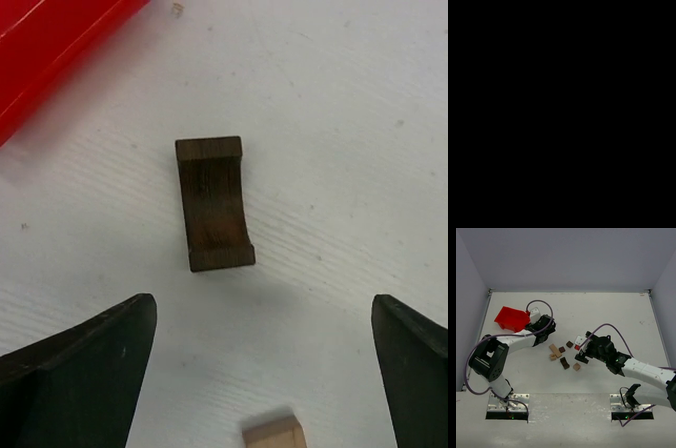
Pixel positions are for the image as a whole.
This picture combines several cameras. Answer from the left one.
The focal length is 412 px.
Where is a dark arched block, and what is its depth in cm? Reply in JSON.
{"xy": [215, 205], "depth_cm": 19.8}
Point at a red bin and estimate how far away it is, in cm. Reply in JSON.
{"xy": [13, 63], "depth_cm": 16.0}
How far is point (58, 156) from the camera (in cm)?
19.6
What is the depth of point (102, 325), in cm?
11.2
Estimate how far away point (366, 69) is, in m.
0.230
